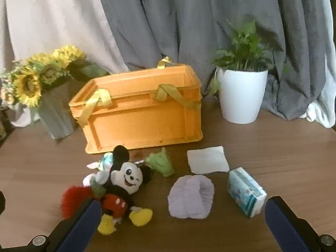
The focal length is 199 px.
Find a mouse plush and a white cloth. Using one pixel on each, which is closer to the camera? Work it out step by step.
Mouse plush: at (124, 185), depth ~ 31.9 cm
White cloth: at (207, 159), depth ~ 41.4 cm
Comparison: 31.9 < 41.4
Closer: mouse plush
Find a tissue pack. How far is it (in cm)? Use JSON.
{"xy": [246, 196], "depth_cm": 28.6}
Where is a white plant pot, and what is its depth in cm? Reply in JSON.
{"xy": [241, 98], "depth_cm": 47.9}
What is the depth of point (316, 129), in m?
0.490
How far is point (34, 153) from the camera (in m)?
0.478
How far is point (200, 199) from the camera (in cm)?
27.9
